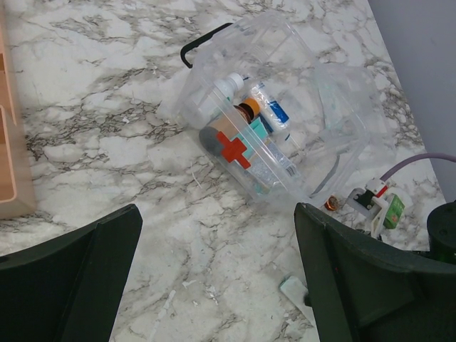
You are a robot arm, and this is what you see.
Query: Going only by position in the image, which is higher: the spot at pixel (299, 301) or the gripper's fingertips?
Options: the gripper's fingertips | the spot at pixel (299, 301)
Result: the gripper's fingertips
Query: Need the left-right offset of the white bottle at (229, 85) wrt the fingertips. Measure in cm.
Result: Right 0.7 cm.
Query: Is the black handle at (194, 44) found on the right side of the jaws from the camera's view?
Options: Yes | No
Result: No
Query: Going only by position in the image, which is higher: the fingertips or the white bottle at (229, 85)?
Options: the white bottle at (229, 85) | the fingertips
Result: the white bottle at (229, 85)
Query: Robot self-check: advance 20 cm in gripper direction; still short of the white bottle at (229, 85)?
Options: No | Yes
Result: Yes
